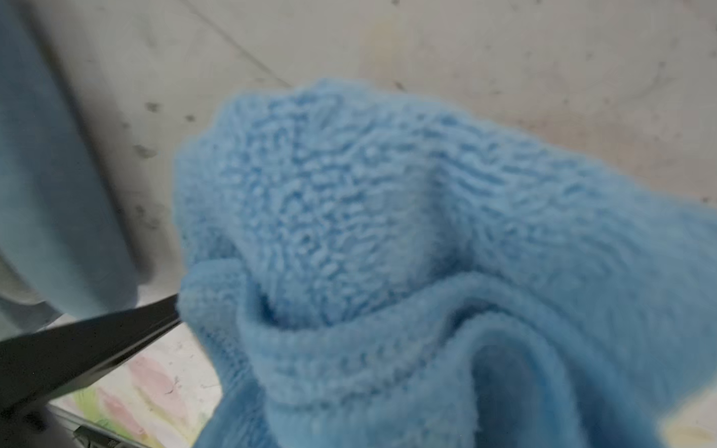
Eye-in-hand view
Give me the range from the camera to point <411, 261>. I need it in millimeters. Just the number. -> 60
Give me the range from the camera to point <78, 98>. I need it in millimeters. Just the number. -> 161
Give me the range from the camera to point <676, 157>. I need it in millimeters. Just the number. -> 76
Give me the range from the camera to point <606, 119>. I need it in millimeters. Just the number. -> 79
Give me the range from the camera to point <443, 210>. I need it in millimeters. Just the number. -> 60
